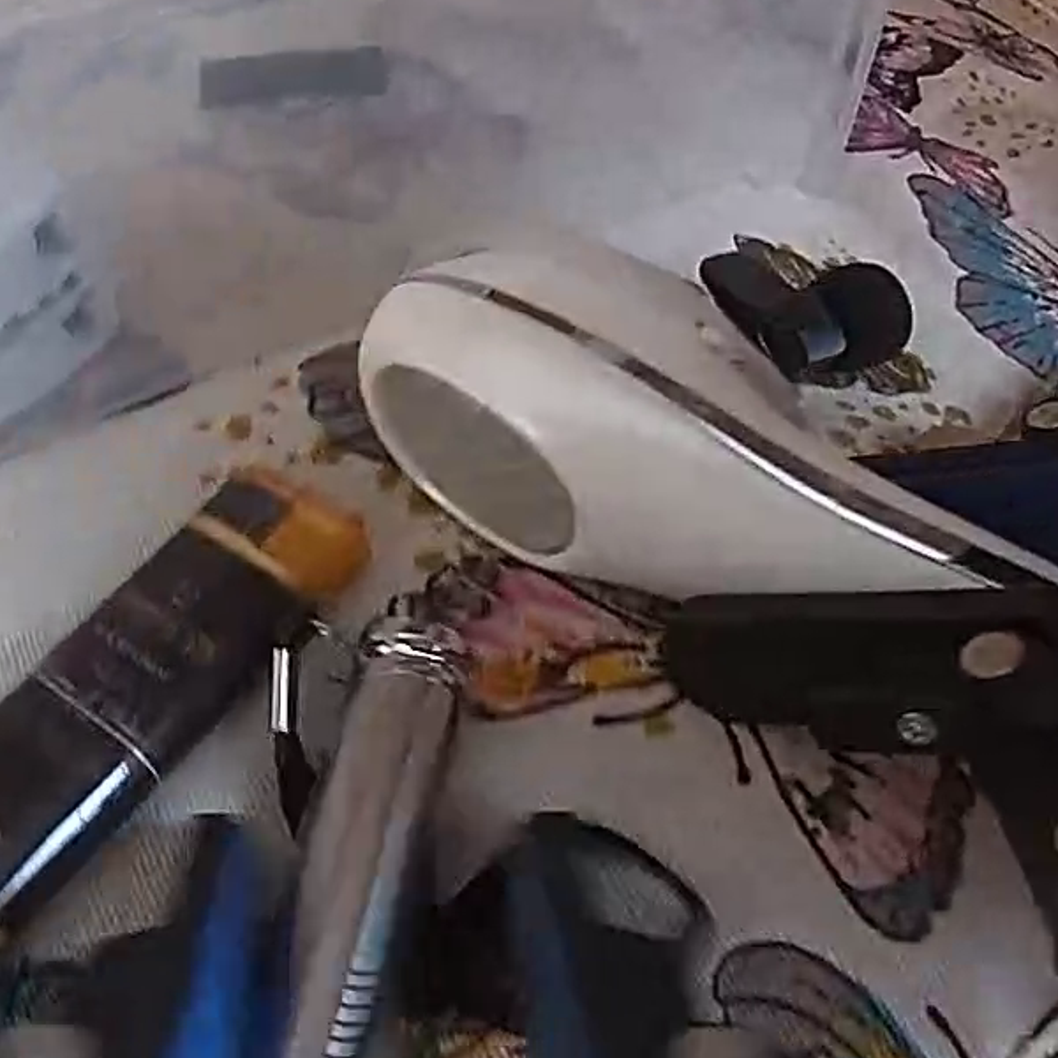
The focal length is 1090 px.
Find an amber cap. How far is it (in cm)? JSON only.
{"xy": [297, 538], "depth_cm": 14.4}
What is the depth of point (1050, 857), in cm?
7.7
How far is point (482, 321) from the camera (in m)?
0.13
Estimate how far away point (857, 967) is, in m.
0.11
